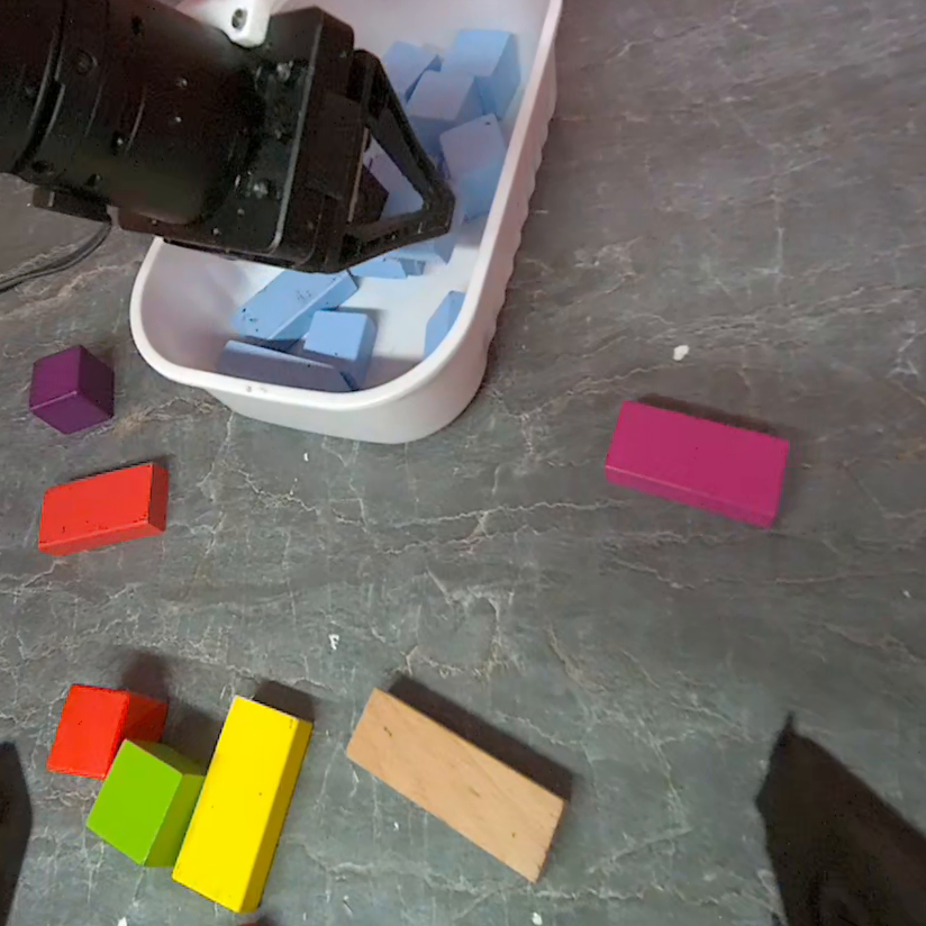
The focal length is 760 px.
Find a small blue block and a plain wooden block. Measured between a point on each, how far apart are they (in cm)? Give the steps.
Small blue block: at (343, 333), depth ≈ 35.7 cm
Plain wooden block: at (478, 796), depth ≈ 25.3 cm
Offset across the image ≈ 15.7 cm
Depth offset = 35.7 - 25.3 = 10.4 cm
Total distance = sqrt(offset across the image^2 + depth offset^2) = sqrt(15.7^2 + 10.4^2) = 18.8 cm
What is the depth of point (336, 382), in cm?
33.8
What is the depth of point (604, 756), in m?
0.260
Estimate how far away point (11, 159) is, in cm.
18.7
